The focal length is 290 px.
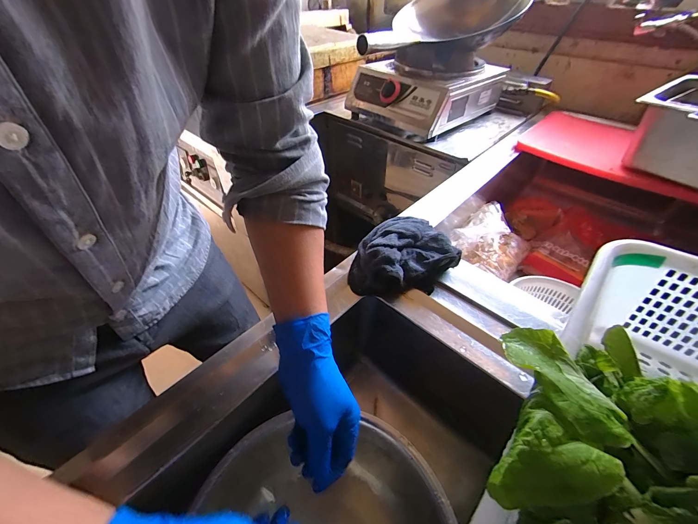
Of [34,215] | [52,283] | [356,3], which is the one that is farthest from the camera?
[356,3]

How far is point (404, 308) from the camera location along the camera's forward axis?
0.406 metres

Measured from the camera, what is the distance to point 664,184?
2.242 ft

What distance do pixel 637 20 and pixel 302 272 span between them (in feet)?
3.740

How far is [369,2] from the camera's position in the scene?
4.166 feet

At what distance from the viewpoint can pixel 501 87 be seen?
0.907 metres

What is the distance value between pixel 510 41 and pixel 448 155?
75.8 centimetres

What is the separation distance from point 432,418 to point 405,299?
0.218 meters

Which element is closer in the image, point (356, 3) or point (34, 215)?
point (34, 215)

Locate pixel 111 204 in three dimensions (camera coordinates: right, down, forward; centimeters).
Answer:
(-14.9, -3.6, 18.4)

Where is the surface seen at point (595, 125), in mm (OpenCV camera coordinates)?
(813, -451, 970)

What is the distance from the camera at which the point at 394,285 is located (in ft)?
1.353

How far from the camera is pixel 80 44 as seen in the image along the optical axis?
130 millimetres

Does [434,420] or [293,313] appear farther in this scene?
[434,420]

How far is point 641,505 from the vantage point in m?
0.183

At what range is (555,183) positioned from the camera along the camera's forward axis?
106.9cm

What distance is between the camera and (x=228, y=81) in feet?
0.744

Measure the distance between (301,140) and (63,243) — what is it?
0.659 ft

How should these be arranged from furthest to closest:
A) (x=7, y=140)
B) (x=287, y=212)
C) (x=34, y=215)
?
(x=287, y=212) > (x=34, y=215) > (x=7, y=140)

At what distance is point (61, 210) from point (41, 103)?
2.30 inches

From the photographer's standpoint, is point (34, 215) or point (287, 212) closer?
point (34, 215)

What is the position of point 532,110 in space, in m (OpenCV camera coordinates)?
(0.605, -0.497, 0.965)

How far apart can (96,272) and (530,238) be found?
3.154 feet
